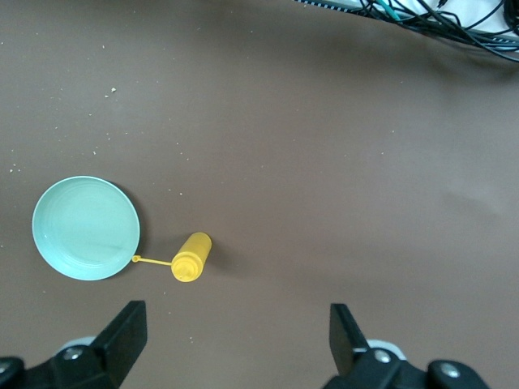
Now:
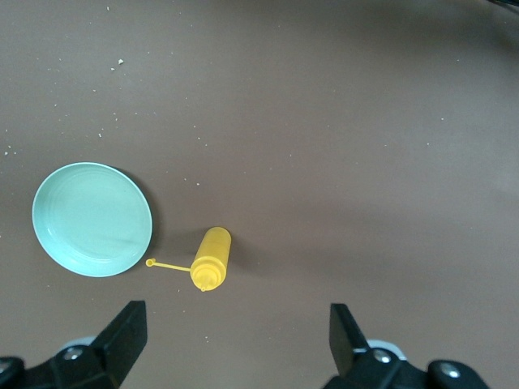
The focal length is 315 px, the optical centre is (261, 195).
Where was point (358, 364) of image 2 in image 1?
on the gripper
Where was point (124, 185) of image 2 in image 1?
[115, 196]
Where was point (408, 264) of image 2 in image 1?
[373, 262]
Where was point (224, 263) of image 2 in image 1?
[202, 259]
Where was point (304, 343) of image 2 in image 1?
[282, 341]
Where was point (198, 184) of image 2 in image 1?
[181, 194]
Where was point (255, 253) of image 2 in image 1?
[233, 255]
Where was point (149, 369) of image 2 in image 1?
[137, 371]
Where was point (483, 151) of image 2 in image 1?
[431, 159]
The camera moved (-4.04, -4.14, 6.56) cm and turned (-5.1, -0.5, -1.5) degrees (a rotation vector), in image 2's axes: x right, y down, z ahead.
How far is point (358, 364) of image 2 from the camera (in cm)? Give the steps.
Same point in image 1: it moves with the camera, so can't triangulate
Estimated depth ≈ 10.1 cm
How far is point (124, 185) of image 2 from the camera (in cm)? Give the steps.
Same point in image 1: (115, 196)
Lens distortion: small
With the camera's turn undone = (115, 196) rotated by (5.1, 0.5, 1.5) degrees = (118, 164)
Disparity in y = 164 - 185 = -21 px
Pixels from centre = 164 - 195 = -31 px
Depth = (focal length · move down - pixels from centre · move ahead) / disparity = (315 · (-4.14) - (-31) · 6.56) / (-21) = (-1304.1 - (-203.36)) / (-21) = -1100.74 / (-21) = 52.4 cm
